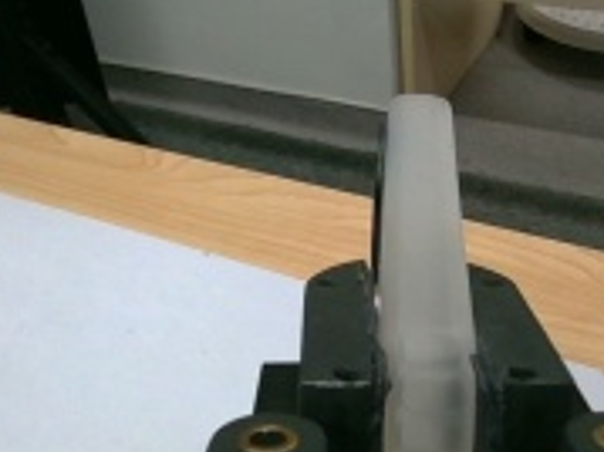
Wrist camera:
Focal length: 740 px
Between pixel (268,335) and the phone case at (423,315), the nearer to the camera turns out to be the phone case at (423,315).
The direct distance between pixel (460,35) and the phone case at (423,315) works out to 1.69 metres.
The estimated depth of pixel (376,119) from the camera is 1.59 metres.
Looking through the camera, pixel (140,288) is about 0.37 metres away.
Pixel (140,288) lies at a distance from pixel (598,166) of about 1.27 metres.
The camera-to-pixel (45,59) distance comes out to 1.53 metres.
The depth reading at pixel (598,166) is 1.44 metres.
